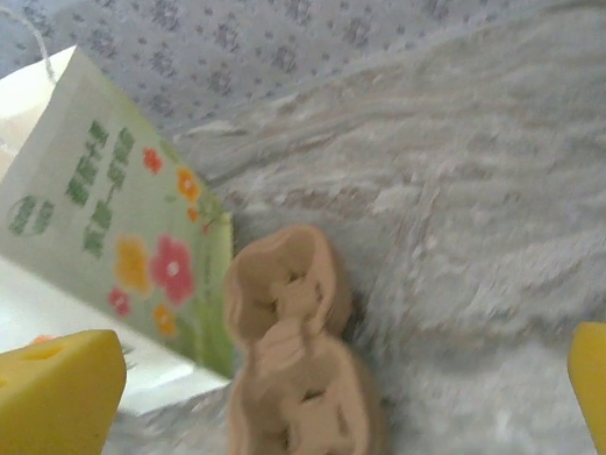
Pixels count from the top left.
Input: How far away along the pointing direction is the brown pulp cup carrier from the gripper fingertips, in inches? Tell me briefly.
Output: It's 7.0 inches.
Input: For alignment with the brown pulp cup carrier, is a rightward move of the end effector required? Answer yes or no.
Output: No.
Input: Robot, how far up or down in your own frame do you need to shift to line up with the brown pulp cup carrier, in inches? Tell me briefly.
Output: 9.3 inches down in the tool frame.
